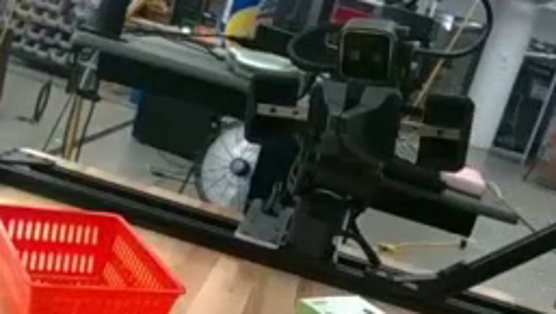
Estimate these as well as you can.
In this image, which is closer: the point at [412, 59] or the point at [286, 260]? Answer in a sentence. Of the point at [412, 59] and the point at [286, 260], the shallower in depth is the point at [412, 59].
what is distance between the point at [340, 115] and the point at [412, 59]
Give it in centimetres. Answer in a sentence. The point at [340, 115] and the point at [412, 59] are 7.7 centimeters apart.
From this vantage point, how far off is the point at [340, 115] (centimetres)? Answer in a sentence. As far as I can tell, the point at [340, 115] is 57.1 centimeters from the camera.
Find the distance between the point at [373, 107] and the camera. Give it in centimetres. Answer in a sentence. As far as I can tell, the point at [373, 107] is 55.6 centimeters from the camera.
